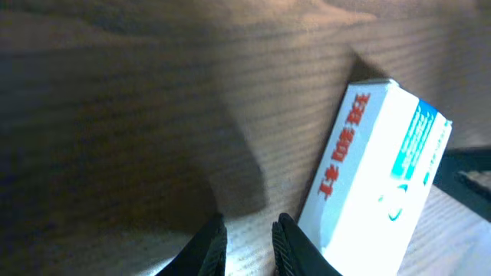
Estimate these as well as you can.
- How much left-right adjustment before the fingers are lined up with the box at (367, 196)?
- 4.8 cm right or so.
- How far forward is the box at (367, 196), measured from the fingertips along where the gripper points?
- Approximately 0.7 cm.
